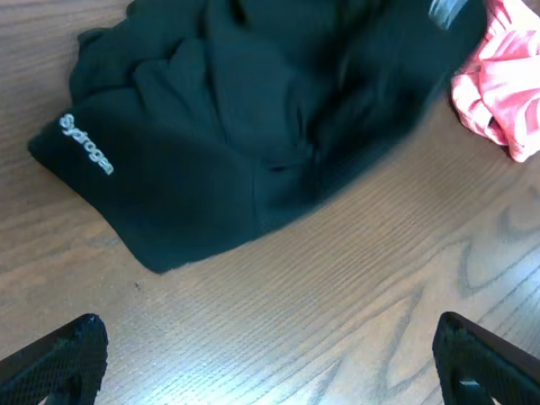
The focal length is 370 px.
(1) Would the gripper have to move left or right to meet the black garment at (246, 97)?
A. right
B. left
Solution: B.
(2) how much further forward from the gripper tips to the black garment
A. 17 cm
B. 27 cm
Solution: B.
